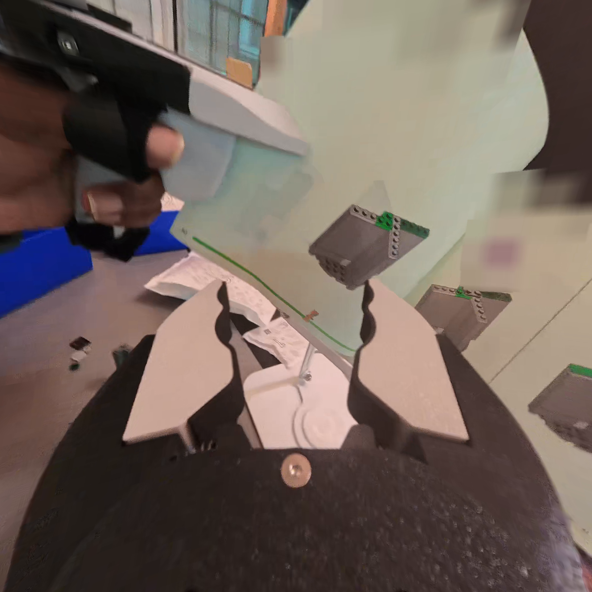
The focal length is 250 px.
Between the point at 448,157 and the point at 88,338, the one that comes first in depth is the point at 448,157.
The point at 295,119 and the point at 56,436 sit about 38.2 cm from each other.
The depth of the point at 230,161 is 12.8 cm.
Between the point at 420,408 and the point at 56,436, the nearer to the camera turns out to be the point at 420,408.
